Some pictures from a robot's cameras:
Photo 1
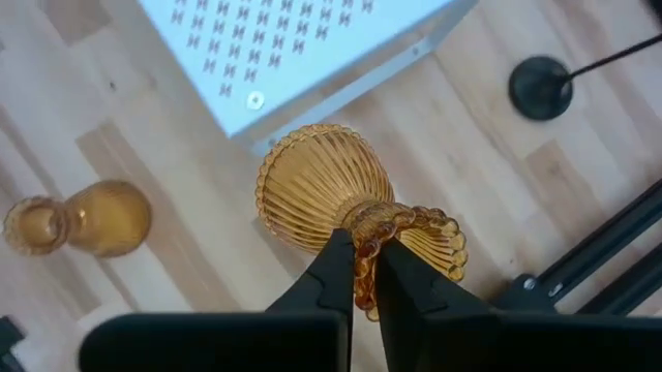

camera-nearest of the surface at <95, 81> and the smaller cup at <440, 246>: The smaller cup at <440, 246>
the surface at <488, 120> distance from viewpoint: 35 centimeters
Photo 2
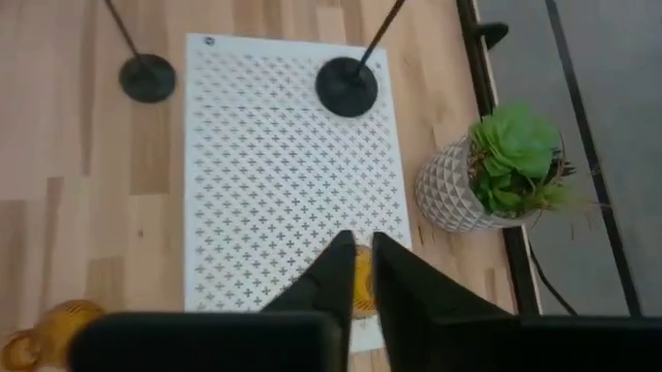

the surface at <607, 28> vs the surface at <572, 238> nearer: The surface at <572, 238>
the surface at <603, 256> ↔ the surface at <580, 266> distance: 16 centimeters
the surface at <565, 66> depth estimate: 193 centimeters
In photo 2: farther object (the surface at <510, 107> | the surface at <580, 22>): The surface at <580, 22>
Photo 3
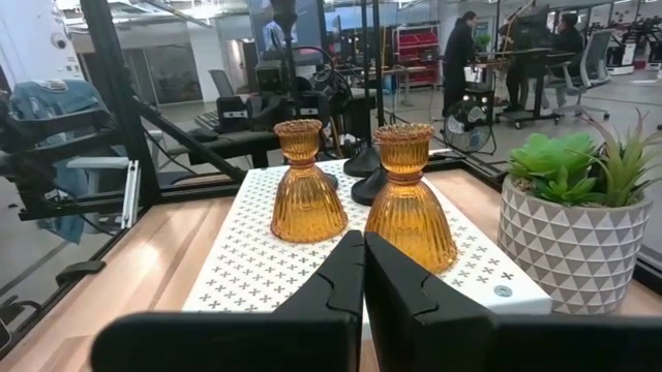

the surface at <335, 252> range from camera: 9 centimeters
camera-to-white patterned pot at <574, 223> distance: 32 centimeters
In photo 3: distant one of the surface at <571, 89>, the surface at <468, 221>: The surface at <571, 89>
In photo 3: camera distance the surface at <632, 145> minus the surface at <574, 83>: -441 centimeters
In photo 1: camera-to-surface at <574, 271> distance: 34 centimeters
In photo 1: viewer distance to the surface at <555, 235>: 36 centimeters
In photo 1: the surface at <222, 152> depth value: 32 centimeters
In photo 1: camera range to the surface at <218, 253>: 32 centimeters
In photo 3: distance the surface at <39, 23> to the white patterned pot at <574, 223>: 499 centimeters
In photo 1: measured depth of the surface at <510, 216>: 35 centimeters
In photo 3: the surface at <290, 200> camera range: 28 centimeters
